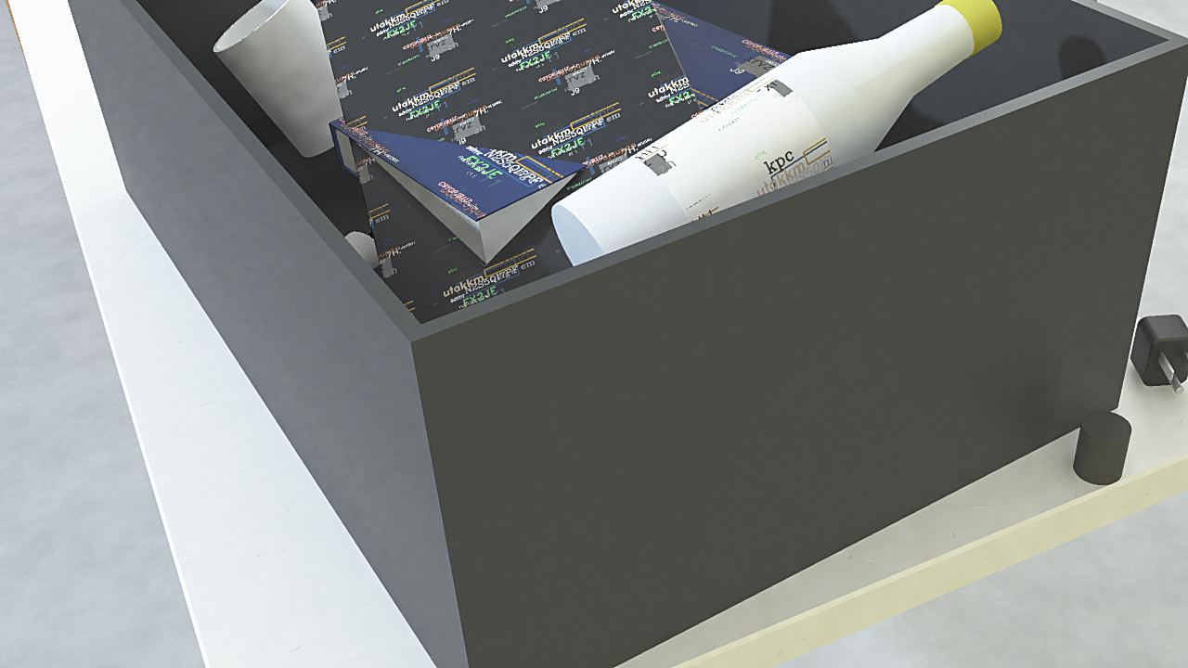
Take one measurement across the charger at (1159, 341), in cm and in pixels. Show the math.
Physical span ≈ 3.9 cm
Opposite edges: (1159, 315), (1159, 385)
Span in pixels = 385 − 315 = 70 px
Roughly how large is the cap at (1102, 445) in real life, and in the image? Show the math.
Physical span ≈ 3.8 cm
Opposite edges: (1095, 483), (1109, 412)
Span in pixels = √((1109 − 1095)² + (483 − 412)²) = 72 px
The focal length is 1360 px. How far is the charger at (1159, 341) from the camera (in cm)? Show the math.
Depth = focal length × physical span / span in pixels = 1360 × 3.9 / 70 = 75.8 cm
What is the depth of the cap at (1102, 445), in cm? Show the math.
Depth = focal length × physical span / span in pixels = 1360 × 3.8 / 72 = 71.8 cm
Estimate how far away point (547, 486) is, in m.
0.55
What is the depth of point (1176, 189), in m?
2.09
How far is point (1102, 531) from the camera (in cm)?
152.6
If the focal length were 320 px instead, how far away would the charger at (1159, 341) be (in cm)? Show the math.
Depth = focal length × physical span / span in pixels = 320 × 3.9 / 70 = 17.8 cm
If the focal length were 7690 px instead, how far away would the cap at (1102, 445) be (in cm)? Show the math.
Depth = focal length × physical span / span in pixels = 7690 × 3.8 / 72 = 405.9 cm
